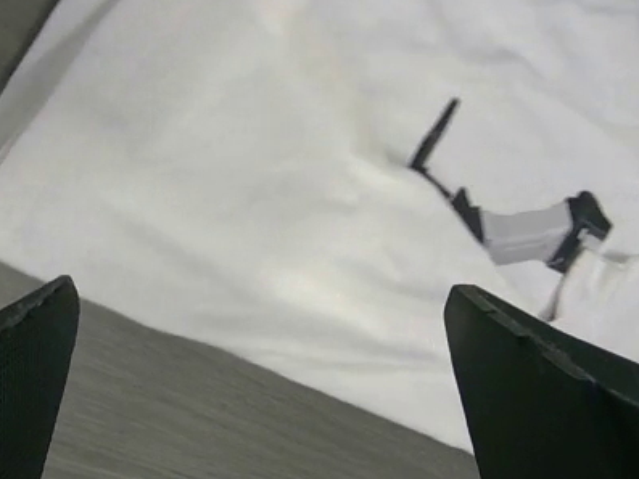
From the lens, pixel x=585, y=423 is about 0.089 m away.
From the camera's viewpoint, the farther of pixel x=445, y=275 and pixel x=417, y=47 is pixel x=445, y=275.
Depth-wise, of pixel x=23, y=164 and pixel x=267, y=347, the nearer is pixel x=23, y=164.
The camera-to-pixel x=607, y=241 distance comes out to 0.515 m.
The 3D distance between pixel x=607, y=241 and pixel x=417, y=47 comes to 0.283 m.
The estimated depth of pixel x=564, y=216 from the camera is 0.459 m.
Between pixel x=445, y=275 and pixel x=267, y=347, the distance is 0.127 m.
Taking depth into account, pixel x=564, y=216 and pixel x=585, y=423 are 0.397 m apart.
